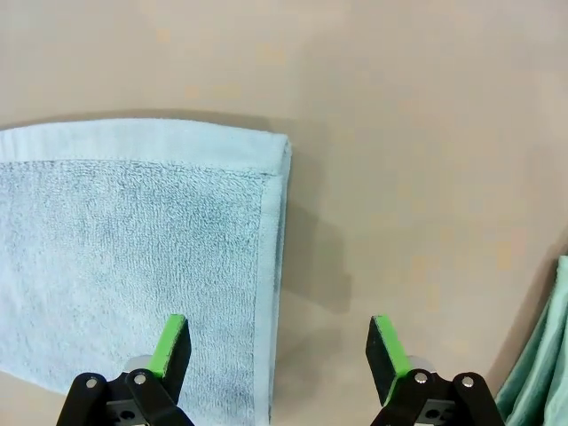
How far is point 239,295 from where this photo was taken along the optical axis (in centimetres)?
15.9

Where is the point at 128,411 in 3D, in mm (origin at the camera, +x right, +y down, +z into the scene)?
(-46, 56, 75)

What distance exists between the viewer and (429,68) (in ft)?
0.418

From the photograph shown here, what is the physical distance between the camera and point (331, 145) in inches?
5.45

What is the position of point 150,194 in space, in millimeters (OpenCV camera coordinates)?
(-64, -12, 143)

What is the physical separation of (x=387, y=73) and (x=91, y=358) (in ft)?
0.791

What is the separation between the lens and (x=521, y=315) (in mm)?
170

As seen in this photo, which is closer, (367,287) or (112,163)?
(112,163)

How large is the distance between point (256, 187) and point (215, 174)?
0.063 ft

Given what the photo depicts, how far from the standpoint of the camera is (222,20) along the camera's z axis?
0.121 meters

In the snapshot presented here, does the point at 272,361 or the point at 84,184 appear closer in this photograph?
the point at 84,184

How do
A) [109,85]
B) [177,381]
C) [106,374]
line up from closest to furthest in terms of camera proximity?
1. [177,381]
2. [109,85]
3. [106,374]

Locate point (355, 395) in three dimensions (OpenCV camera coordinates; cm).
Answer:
(4.5, 11.3, 18.3)

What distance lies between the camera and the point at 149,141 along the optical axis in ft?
0.441

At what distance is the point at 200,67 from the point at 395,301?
0.494 feet

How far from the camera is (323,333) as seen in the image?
167mm

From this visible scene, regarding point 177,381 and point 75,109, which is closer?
point 177,381

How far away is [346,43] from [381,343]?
0.406 feet

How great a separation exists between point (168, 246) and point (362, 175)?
0.098 m

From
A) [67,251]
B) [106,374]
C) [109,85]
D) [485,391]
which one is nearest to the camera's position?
[485,391]

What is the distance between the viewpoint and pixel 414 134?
137 millimetres

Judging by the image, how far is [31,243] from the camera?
0.150 m

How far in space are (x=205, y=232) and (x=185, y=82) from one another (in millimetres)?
70
